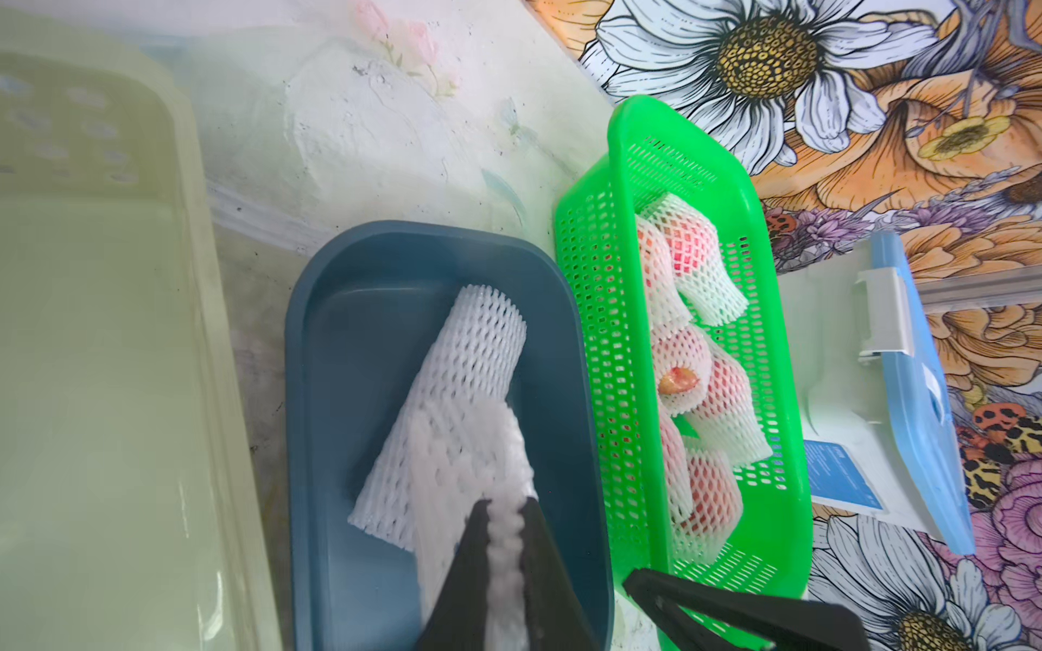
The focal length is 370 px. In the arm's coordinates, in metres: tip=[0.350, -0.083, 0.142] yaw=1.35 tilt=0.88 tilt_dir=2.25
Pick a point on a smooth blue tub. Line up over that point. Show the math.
Smooth blue tub: pixel (377, 288)
Spot straight below the gripper: (362, 450)
Error right in the picture ≈ 0.002 m
Error up in the picture ≈ 0.087 m
Picture right, in the arm's axes = (cos(yaw), sin(yaw)) = (cos(1.35), sin(1.35)) = (0.219, 0.976)
Picture up, in the arm's axes = (-sin(yaw), cos(yaw)) = (-0.976, 0.219)
Move = error right × picture right + error up × picture up = 0.002 × (0.219, 0.976) + 0.087 × (-0.976, 0.219) = (-0.084, 0.021) m
New position = tip + move = (0.350, -0.083) + (-0.084, 0.021) = (0.266, -0.062) m
Distance to move = √((-0.084)² + 0.021²) = 0.087 m
Lined up before moving (within 0.02 m)? 0.087 ≥ 0.02, so no
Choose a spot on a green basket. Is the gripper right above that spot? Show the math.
Green basket: pixel (660, 159)
Spot straight below the gripper: (362, 450)
Error right in the picture ≈ 0.222 m
Error up in the picture ≈ 0.217 m
Picture right, in the arm's axes = (cos(yaw), sin(yaw)) = (cos(1.35), sin(1.35)) = (0.219, 0.976)
Picture up, in the arm's axes = (-sin(yaw), cos(yaw)) = (-0.976, 0.219)
Move = error right × picture right + error up × picture up = 0.222 × (0.219, 0.976) + 0.217 × (-0.976, 0.219) = (-0.163, 0.264) m
New position = tip + move = (0.350, -0.083) + (-0.163, 0.264) = (0.187, 0.181) m
Distance to move = √((-0.163)² + 0.264²) = 0.310 m
Lined up (within 0.02 m)? 0.310 ≥ 0.02, so no
